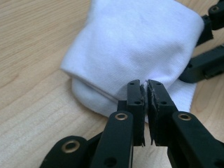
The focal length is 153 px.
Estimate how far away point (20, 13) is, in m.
0.149
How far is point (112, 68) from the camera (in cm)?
8.9
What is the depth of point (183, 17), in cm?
9.5
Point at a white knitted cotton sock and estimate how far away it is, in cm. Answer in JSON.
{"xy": [134, 45], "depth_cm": 9.0}
